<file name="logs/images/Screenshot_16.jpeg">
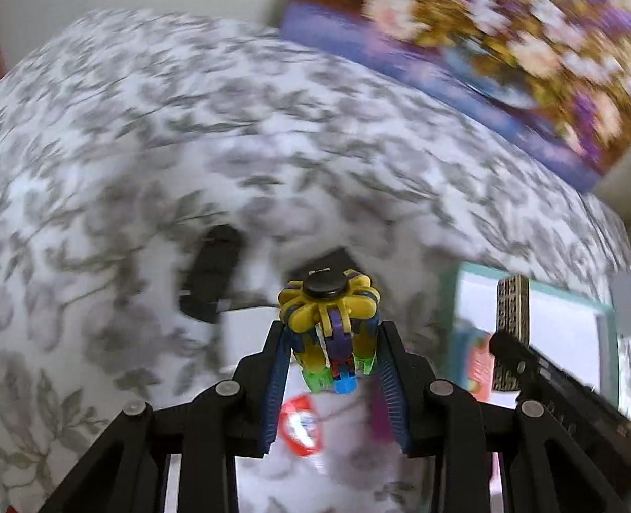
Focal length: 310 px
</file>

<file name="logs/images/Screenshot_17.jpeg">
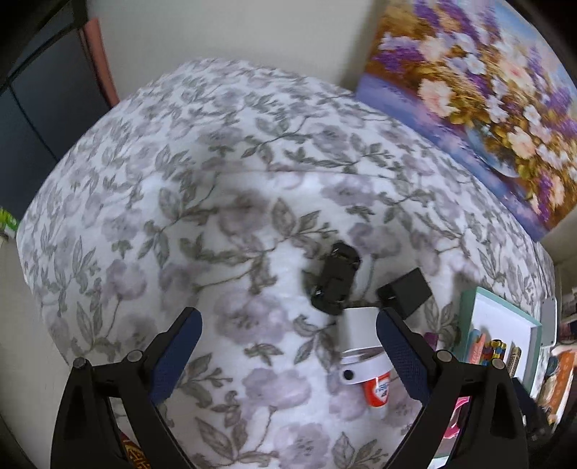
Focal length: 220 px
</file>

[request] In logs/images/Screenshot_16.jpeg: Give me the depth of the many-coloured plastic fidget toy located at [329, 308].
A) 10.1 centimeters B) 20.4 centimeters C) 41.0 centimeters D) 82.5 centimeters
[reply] A) 10.1 centimeters
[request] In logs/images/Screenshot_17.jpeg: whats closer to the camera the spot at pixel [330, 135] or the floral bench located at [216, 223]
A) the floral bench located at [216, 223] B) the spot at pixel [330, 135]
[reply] A) the floral bench located at [216, 223]
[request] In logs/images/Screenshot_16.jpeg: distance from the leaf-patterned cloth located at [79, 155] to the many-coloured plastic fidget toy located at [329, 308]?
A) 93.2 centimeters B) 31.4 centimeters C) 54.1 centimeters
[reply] B) 31.4 centimeters
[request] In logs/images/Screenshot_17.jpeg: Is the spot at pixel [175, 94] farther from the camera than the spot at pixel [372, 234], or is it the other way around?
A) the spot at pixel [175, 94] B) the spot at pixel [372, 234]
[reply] A) the spot at pixel [175, 94]
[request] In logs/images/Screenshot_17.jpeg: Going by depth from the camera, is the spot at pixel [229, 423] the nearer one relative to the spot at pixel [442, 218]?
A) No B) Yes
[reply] B) Yes
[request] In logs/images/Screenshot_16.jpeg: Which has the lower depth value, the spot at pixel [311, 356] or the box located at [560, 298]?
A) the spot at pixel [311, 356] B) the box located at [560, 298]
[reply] A) the spot at pixel [311, 356]
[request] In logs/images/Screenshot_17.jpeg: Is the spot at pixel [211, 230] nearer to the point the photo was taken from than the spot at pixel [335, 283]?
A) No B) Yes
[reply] A) No
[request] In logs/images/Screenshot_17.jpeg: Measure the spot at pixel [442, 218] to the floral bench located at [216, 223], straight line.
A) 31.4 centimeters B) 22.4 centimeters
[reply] A) 31.4 centimeters
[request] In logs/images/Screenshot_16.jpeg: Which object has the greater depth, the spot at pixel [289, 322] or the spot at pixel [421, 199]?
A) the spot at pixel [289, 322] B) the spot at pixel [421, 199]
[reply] B) the spot at pixel [421, 199]
